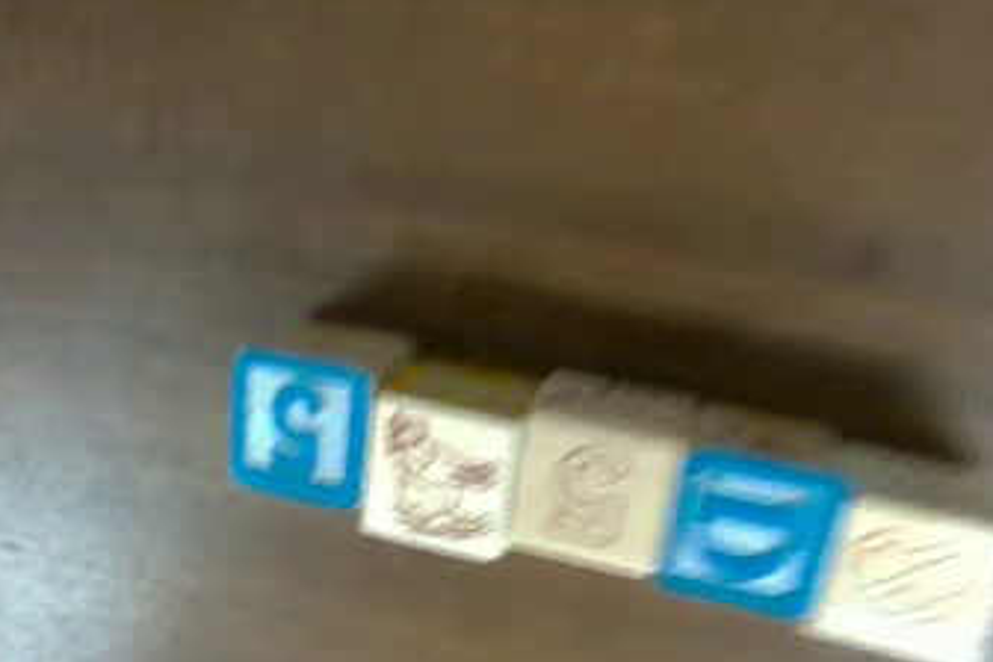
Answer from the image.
What's the minimum gripper opening that fits around the block at (x=450, y=409) in cm?

3.0

What's the camera's distance to the block at (x=450, y=409) in cm?

18.6

